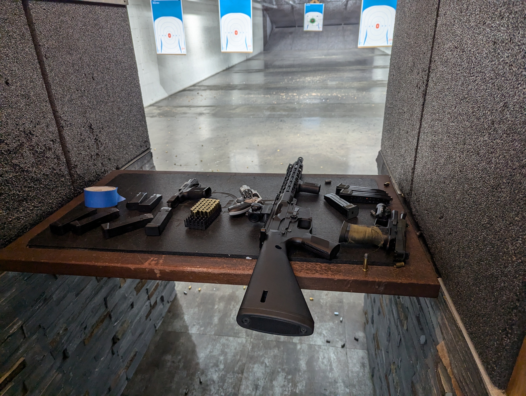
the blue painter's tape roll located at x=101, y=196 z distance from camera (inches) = 47
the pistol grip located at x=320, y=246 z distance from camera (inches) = 37
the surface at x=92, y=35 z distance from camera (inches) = 52
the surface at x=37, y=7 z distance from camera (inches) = 43
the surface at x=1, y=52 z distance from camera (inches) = 39
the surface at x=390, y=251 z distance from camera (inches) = 38
